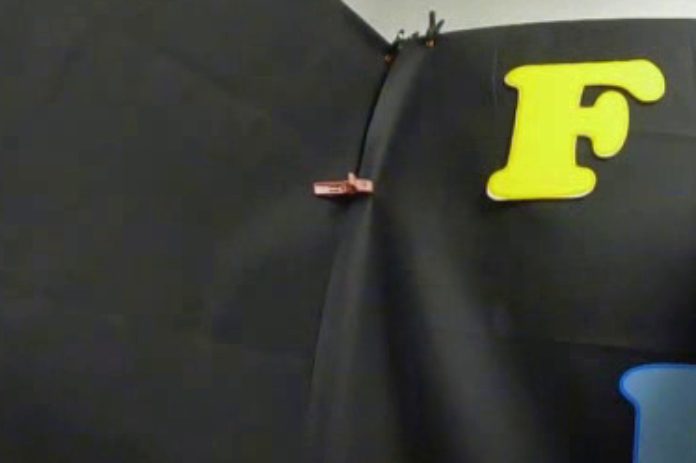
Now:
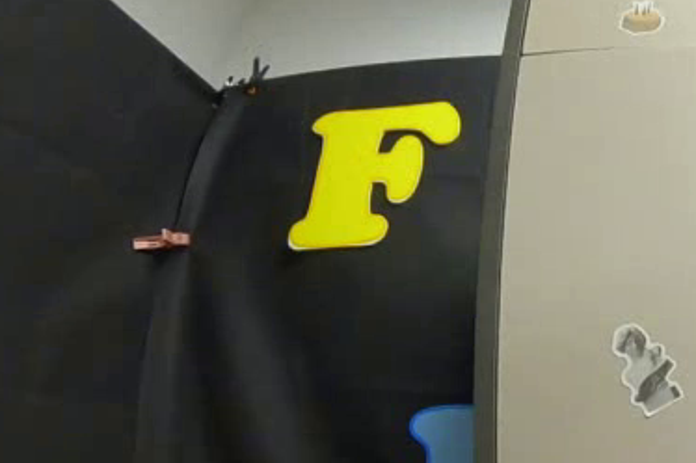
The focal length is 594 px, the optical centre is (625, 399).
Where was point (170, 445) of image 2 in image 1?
[348, 398]
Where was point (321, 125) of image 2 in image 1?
[514, 77]
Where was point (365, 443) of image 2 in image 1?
[568, 400]
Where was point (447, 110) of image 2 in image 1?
[649, 69]
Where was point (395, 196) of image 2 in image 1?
[602, 150]
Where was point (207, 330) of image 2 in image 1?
[395, 280]
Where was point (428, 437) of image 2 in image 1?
[639, 396]
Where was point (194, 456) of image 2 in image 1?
[375, 410]
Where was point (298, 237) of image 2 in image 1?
[497, 187]
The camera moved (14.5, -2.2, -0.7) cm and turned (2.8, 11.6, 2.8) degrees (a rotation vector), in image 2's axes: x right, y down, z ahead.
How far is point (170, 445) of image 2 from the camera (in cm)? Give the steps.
Match in image 1: (348, 398)
Lens distortion: too large to triangulate
Depth by eye ≈ 75.4 cm
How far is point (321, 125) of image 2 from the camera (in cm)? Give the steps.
Match in image 1: (514, 77)
Lens distortion: too large to triangulate
Depth by eye ≈ 87.7 cm
